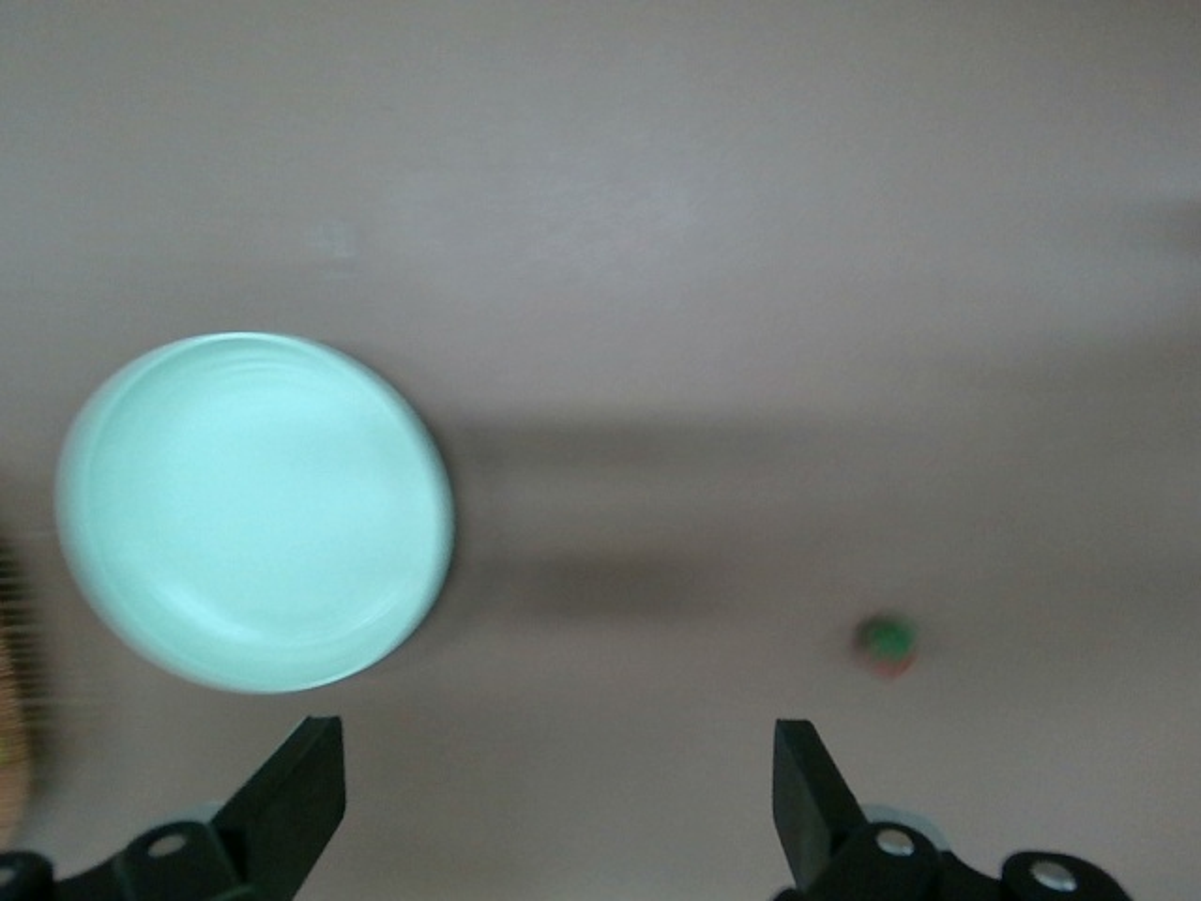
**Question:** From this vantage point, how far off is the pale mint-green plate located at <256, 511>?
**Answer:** approximately 40.7 centimetres

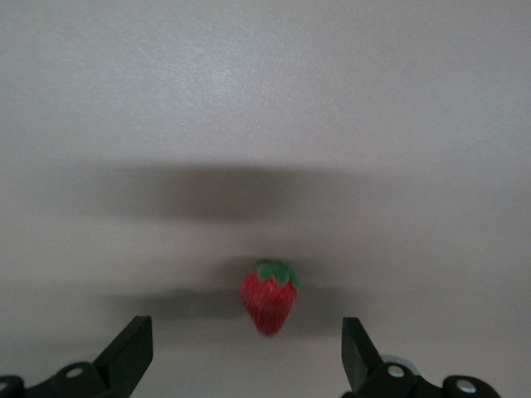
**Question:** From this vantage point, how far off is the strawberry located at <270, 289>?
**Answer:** approximately 17.3 centimetres

